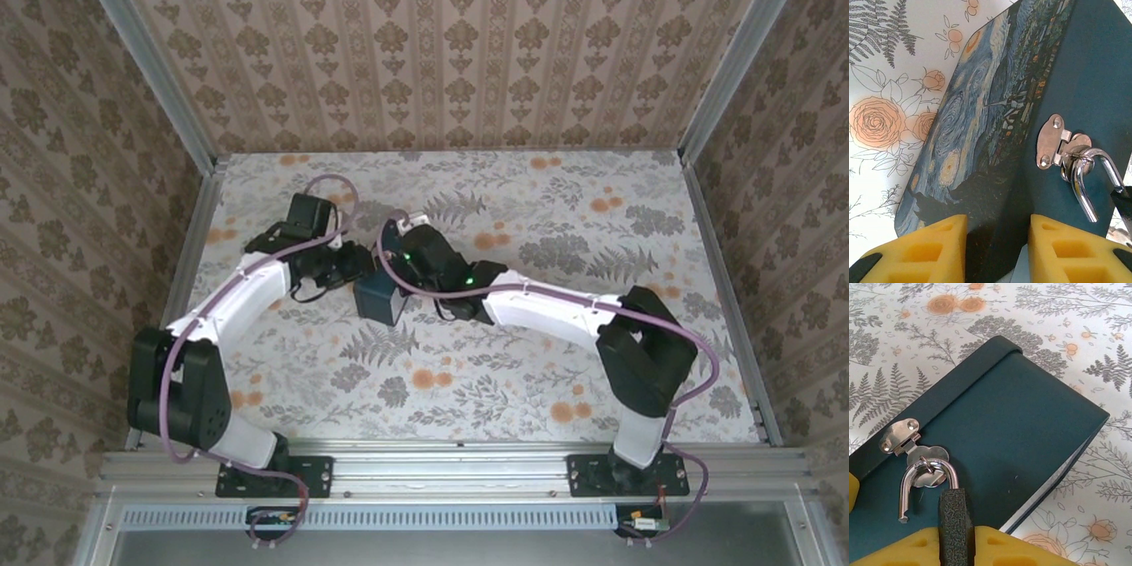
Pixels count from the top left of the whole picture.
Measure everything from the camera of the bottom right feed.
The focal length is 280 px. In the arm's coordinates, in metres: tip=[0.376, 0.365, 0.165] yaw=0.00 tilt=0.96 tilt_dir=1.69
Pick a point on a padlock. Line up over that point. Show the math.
Padlock: at (956, 525)
Going straight down, the gripper lands at: (955, 541)
Offset right in the picture: about 0.002 m
Offset up in the picture: about 0.003 m
Picture right, in the arm's axes = (cos(yaw), sin(yaw)) = (cos(0.00), sin(0.00)) = (1.000, 0.000)
Picture up, in the arm's axes = (-sin(yaw), cos(yaw)) = (0.000, 1.000)
Move = offset right * picture right + offset up * picture up = 0.002 * (1.000, 0.000) + 0.003 * (0.000, 1.000) = (0.002, 0.003) m
New position = tip + move = (0.376, 0.365) + (0.002, 0.003) = (0.378, 0.368) m
Length of the move = sqrt(0.002^2 + 0.003^2) = 0.004 m
Lined up to begin with (within 0.02 m)? 0.004 < 0.02, so yes
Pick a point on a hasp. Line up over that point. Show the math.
Hasp: at (901, 436)
Going straight down, the gripper lands at: (955, 541)
Offset right in the picture: about -0.029 m
Offset up in the picture: about 0.052 m
Picture right, in the arm's axes = (cos(yaw), sin(yaw)) = (cos(0.00), sin(0.00)) = (1.000, 0.000)
Picture up, in the arm's axes = (-sin(yaw), cos(yaw)) = (0.000, 1.000)
Move = offset right * picture right + offset up * picture up = -0.029 * (1.000, 0.000) + 0.052 * (0.000, 1.000) = (-0.029, 0.052) m
New position = tip + move = (0.376, 0.365) + (-0.029, 0.052) = (0.347, 0.417) m
Length of the move = sqrt((-0.029)^2 + 0.052^2) = 0.060 m
Lined up to begin with (within 0.02 m)? 0.060 >= 0.02, so no
